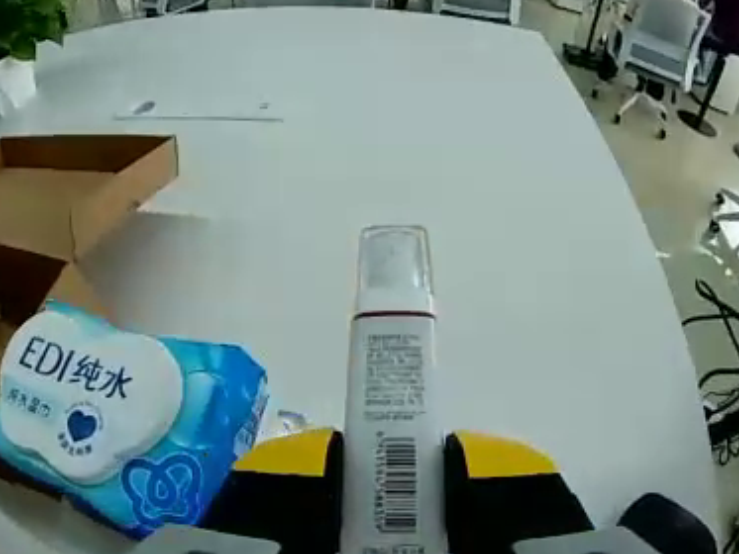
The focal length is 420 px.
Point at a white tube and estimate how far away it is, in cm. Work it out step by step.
Location: (393, 408)
Edges: (345, 406), (434, 406)
Size in pixels = 434 − 345 = 89 px
Physical size ≈ 2.3 cm
Depth = focal length × physical size ÷ size in pixels = 420 × 2.3 ÷ 89 = 10.9 cm
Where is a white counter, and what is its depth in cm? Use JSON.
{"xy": [367, 163], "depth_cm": 46.3}
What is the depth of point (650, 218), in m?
1.66
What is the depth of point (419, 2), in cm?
238.0
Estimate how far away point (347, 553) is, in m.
0.08
